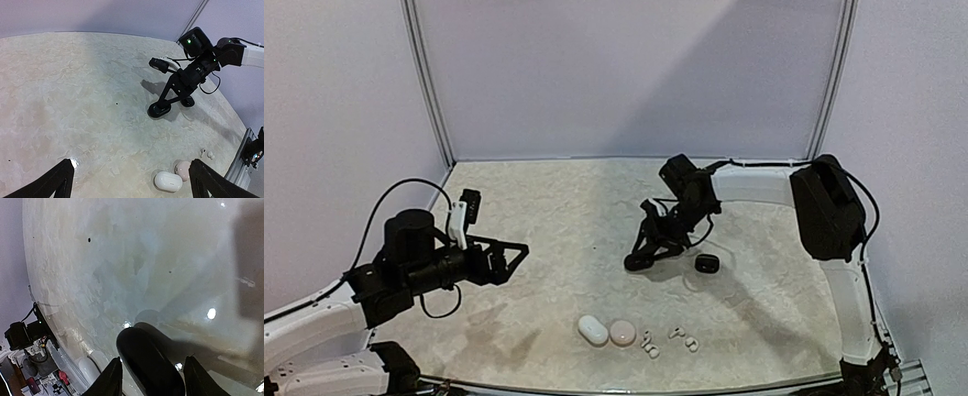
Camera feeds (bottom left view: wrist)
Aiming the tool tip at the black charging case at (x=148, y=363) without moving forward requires 3 mm left and 3 mm up.
